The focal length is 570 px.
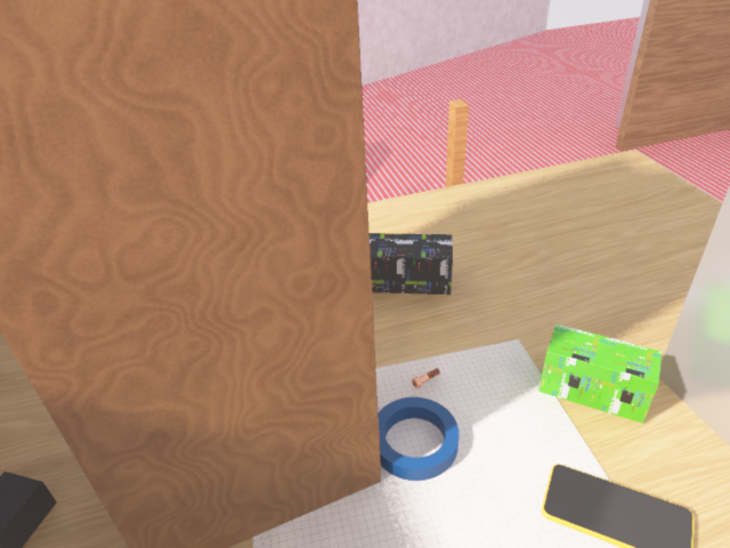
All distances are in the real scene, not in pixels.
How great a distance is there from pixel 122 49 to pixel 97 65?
1.7cm

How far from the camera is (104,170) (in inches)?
13.85

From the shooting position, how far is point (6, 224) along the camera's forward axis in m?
0.345

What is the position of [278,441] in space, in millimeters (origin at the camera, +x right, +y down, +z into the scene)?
(-85, 165, 561)

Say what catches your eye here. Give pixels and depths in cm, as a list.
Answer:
- box (411,263): 92.1 cm
- phone (615,512): 62.8 cm

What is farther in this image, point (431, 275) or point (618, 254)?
point (618, 254)

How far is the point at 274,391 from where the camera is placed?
1.706ft

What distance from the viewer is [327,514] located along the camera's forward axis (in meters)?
0.650

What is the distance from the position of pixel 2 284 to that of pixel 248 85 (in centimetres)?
20.2

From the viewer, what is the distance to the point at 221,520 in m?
0.592

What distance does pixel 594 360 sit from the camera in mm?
714

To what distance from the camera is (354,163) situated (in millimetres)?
423

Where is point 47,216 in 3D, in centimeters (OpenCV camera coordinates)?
(-19.7, -3.6, 35.3)

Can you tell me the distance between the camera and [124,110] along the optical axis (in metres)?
0.338

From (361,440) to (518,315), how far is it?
39.7 centimetres

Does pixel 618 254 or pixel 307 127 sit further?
pixel 618 254

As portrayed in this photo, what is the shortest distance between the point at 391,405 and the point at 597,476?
25.6cm
